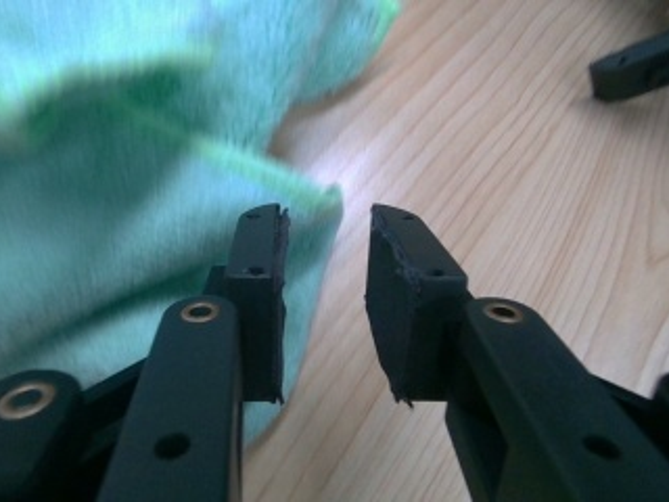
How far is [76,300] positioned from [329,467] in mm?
79

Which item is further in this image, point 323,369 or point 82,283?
point 323,369

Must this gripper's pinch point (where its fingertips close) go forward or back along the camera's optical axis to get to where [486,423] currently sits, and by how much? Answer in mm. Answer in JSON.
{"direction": "back", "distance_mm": 38}

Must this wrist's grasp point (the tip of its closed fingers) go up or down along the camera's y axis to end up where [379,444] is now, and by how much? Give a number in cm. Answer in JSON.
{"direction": "down", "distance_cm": 4.8}

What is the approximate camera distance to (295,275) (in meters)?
0.14

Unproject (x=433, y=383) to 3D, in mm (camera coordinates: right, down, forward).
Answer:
(18, 25, 86)

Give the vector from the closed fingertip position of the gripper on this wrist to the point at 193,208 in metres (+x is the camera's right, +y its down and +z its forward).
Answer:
(-0.040, -0.018, 0.009)

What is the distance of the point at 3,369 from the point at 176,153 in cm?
7.4

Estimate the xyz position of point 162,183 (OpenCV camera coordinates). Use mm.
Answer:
(-51, -20, 130)

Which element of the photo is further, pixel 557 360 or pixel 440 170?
pixel 440 170

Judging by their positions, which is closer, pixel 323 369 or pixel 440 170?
pixel 323 369

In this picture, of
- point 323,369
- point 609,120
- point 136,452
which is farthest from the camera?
point 609,120

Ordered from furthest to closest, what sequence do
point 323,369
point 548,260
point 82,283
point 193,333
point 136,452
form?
point 548,260
point 323,369
point 82,283
point 193,333
point 136,452

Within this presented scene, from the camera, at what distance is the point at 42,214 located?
116 millimetres

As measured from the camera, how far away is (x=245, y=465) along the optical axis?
0.12 metres

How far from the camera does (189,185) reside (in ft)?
0.42

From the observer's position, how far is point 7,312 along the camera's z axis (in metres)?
0.10

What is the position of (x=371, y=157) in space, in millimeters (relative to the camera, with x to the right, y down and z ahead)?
(13, -35, 171)

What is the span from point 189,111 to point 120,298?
6.2 cm

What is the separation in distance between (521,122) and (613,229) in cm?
5.6

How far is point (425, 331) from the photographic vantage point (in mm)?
82

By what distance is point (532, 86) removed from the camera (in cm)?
20.8

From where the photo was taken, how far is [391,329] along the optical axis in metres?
0.09

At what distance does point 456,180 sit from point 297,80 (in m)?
0.07

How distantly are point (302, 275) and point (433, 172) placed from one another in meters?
0.07

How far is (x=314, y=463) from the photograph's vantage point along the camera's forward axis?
0.400 ft

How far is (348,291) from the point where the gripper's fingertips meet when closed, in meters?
0.03
